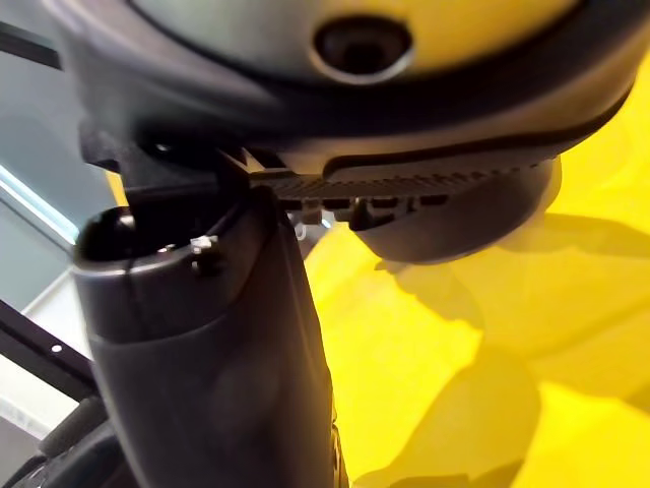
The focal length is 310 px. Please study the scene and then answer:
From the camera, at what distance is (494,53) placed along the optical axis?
0.045 metres

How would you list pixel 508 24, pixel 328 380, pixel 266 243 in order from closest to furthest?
pixel 508 24 < pixel 266 243 < pixel 328 380

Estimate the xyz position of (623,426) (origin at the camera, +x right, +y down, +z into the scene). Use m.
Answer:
(0.099, 0.060, 0.101)

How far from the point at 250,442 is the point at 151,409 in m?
0.019

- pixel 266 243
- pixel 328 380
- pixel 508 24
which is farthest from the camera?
pixel 328 380

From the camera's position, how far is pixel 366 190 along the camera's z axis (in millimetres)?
78

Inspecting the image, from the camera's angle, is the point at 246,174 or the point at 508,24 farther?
the point at 246,174

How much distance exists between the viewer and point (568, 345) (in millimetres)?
122

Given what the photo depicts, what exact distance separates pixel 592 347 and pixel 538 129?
109mm

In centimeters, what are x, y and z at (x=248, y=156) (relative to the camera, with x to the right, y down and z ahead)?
(-1.7, -1.8, 6.1)

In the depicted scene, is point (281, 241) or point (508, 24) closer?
point (508, 24)

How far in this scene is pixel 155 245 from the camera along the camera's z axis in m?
0.060

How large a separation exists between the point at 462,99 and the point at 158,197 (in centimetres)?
5.6

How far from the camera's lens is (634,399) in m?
0.103

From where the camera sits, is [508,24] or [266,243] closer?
[508,24]

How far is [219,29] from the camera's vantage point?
0.045 metres

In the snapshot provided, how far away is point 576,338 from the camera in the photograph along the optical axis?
12.1 centimetres

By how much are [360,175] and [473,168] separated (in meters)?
0.024

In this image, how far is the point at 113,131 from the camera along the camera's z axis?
6.3cm

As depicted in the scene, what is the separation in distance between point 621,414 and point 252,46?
15.3 centimetres

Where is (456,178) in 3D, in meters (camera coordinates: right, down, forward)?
(0.028, -0.016, 0.070)

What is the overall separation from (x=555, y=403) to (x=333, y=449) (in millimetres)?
87

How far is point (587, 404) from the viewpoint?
0.110m
